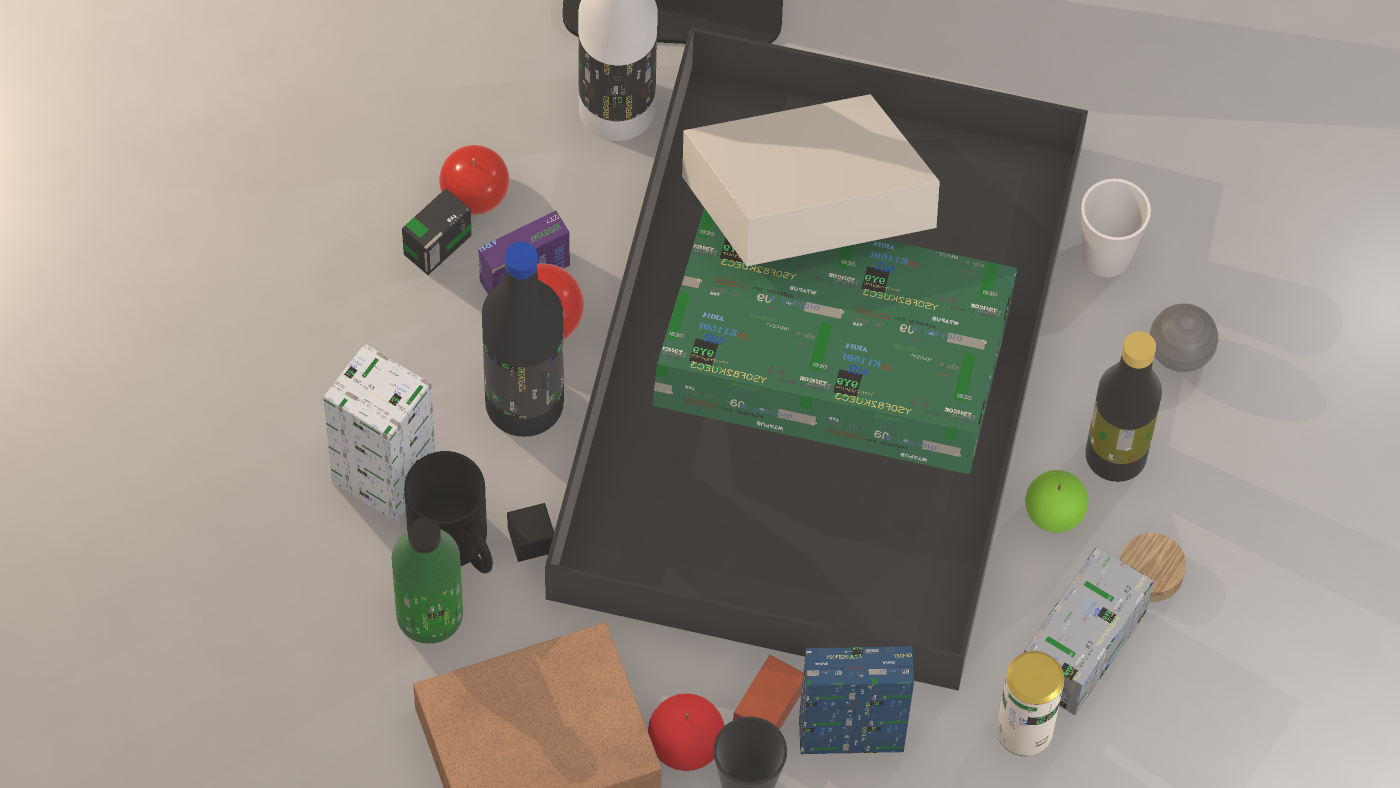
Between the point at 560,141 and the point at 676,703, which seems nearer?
the point at 676,703

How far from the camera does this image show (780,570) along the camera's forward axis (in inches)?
190.19

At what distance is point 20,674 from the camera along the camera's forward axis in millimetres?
4771

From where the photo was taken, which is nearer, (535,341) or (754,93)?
(535,341)

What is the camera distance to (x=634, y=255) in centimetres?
490.6

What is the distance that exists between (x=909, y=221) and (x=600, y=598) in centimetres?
47.8

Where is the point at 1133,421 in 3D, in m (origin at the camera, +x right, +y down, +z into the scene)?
(0.406, 0.026, 4.764)

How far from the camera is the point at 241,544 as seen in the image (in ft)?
15.861

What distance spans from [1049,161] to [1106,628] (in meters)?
0.540

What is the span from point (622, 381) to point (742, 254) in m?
0.178

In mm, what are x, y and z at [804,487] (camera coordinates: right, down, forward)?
(100, 90, 4870)

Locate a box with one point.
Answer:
(378, 429)

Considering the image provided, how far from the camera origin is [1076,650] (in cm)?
472.2

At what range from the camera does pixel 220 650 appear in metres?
4.786

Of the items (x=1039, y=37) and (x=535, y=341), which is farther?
(x=1039, y=37)

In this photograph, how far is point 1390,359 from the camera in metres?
4.947

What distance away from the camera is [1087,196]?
4.910 meters

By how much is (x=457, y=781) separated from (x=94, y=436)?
523 millimetres
